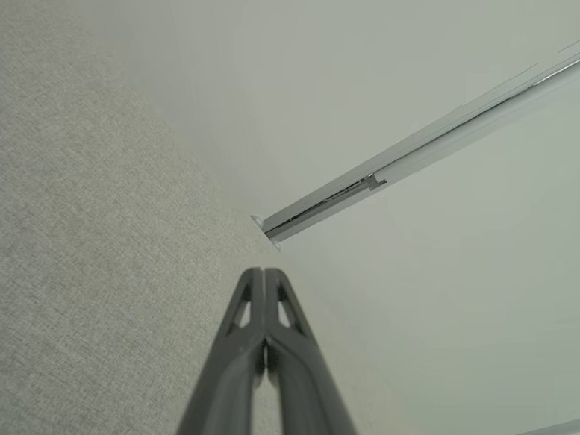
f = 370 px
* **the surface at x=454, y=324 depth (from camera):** 90.4 cm
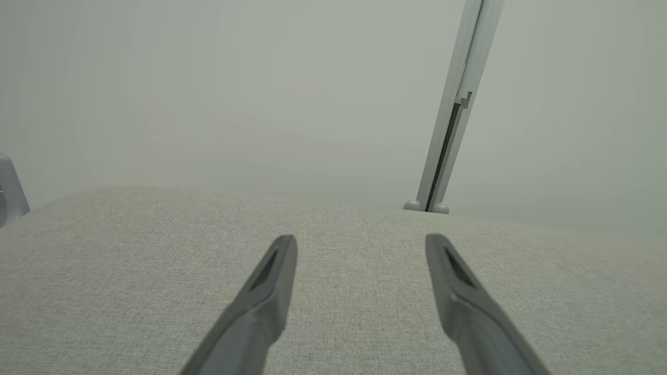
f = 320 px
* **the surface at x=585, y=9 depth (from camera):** 59.6 cm
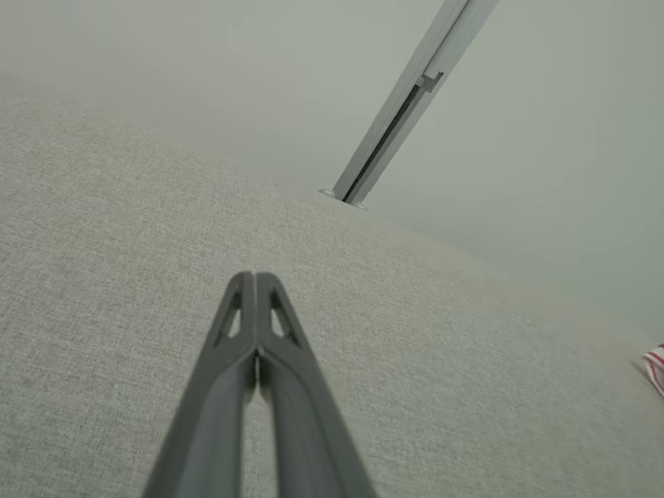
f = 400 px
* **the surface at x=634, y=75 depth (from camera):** 72.3 cm
